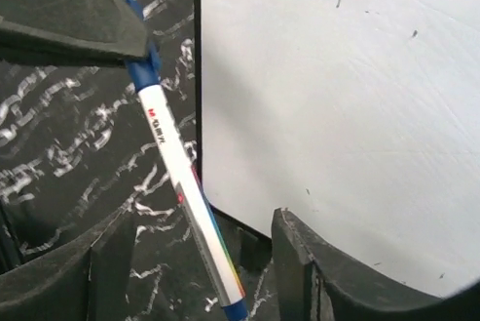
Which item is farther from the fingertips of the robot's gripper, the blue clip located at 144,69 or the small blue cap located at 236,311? blue clip
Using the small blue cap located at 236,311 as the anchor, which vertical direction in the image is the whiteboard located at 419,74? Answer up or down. up
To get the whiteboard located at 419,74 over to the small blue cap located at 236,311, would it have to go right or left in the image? left
